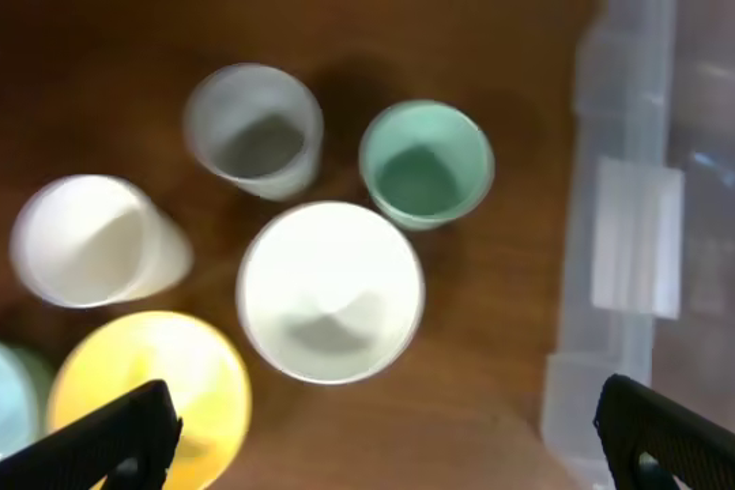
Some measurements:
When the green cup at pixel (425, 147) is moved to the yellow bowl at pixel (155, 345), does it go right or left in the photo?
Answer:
left
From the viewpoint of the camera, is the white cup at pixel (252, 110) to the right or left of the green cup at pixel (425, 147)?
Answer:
left
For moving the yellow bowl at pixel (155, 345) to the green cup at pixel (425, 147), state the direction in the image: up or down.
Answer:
up
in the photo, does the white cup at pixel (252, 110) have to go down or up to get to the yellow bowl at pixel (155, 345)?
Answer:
down
